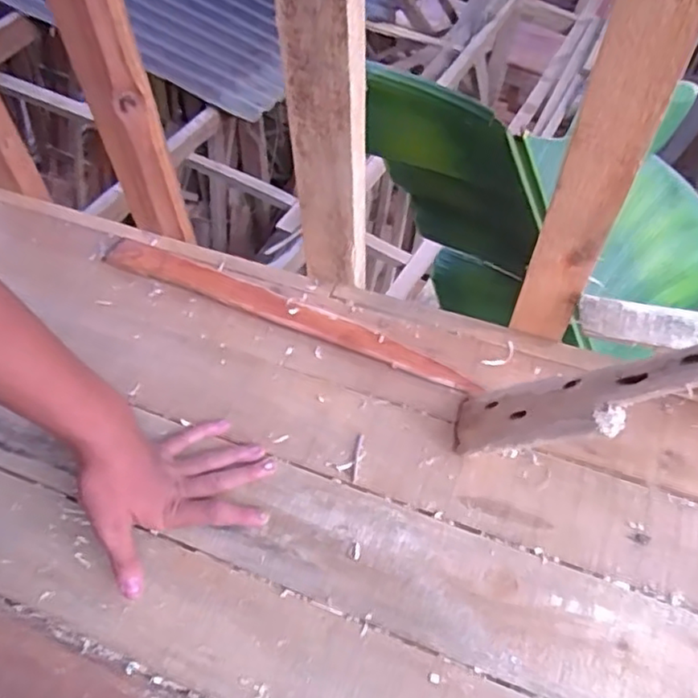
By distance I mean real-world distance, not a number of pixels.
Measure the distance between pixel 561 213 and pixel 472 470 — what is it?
0.213 m

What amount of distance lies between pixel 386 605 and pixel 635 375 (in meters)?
0.245

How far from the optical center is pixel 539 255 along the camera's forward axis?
509mm

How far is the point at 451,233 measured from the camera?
1.049 m

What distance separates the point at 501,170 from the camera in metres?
0.763

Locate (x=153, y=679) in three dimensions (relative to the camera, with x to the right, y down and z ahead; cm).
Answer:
(-13.9, 23.5, 45.6)

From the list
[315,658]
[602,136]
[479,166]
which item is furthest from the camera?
[479,166]

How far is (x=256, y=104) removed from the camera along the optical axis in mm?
2101

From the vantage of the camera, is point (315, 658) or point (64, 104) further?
point (64, 104)

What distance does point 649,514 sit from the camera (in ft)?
1.608

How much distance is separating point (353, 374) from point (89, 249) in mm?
336

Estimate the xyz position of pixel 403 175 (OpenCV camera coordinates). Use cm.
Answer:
(8.1, -25.8, 95.3)

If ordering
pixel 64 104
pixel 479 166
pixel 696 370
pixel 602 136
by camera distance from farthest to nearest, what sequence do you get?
1. pixel 64 104
2. pixel 479 166
3. pixel 602 136
4. pixel 696 370

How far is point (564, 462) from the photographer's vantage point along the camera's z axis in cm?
51.6

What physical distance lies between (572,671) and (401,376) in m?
0.260

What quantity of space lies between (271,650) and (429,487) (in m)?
0.169

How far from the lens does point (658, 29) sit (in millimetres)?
347

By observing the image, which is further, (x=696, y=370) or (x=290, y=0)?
(x=290, y=0)

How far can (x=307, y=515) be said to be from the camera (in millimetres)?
511

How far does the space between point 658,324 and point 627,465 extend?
0.375ft

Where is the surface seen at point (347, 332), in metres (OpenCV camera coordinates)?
(-0.001, -0.015, 0.596)

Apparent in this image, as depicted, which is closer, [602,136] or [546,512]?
[602,136]

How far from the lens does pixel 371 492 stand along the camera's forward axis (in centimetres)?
52.0
